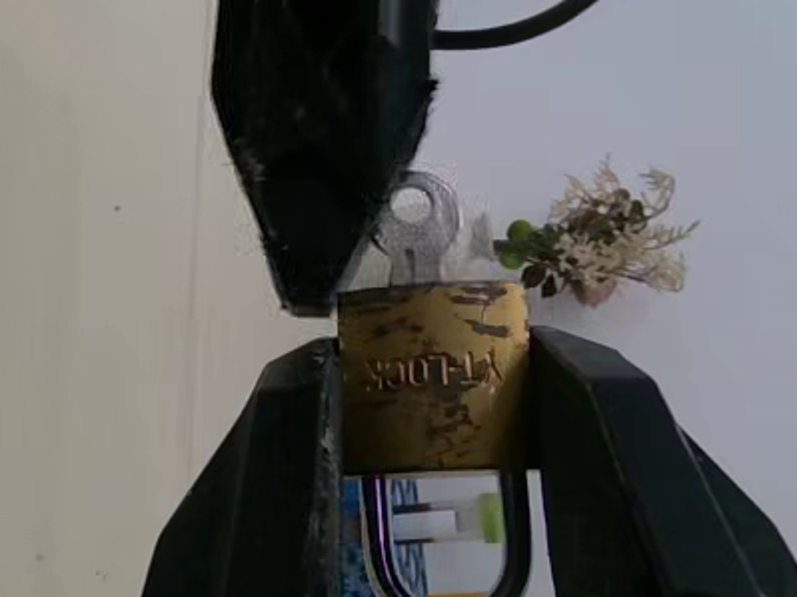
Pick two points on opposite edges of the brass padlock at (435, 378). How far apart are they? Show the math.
Actual size ≈ 2.3 cm
Edge pixels: (431, 284), (439, 470)
Size in pixels = √((439 - 431)² + (470 - 284)²) = 186 px
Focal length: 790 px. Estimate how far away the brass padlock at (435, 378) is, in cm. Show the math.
Depth = focal length · actual size / size in pixels = 790 · 2.3 / 186 = 9.8 cm
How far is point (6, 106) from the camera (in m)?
0.26
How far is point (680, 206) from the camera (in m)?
0.69
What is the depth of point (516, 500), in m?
0.09
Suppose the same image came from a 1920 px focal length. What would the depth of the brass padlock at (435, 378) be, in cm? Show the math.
Depth = focal length · actual size / size in pixels = 1920 · 2.3 / 186 = 23.7 cm
